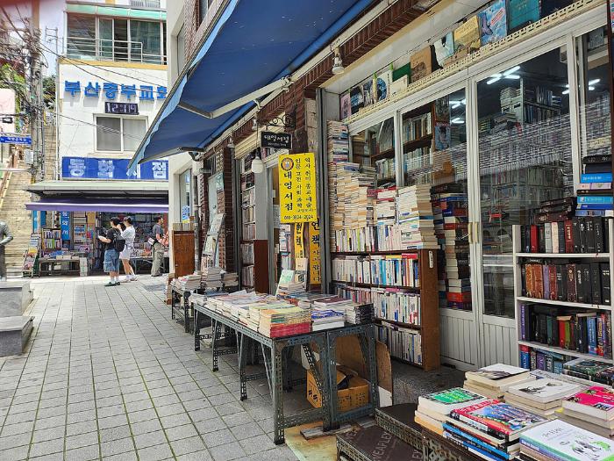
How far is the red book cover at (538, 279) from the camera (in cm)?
277.9
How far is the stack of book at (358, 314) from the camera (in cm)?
358.5
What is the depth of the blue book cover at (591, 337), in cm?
251.8
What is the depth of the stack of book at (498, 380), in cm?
207.4
